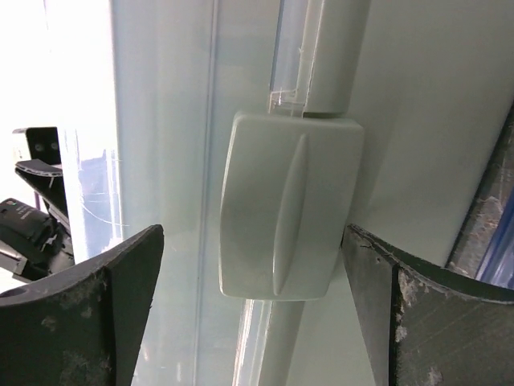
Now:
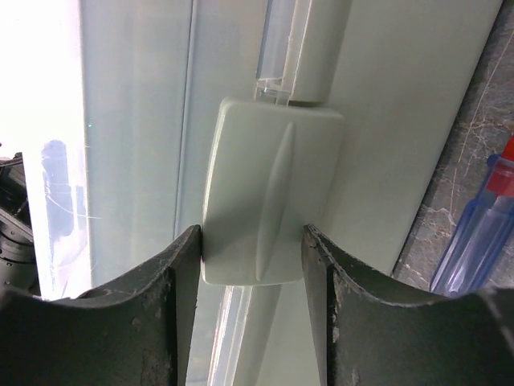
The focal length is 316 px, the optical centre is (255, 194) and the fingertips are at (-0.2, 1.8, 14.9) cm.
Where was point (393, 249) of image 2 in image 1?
[443, 249]
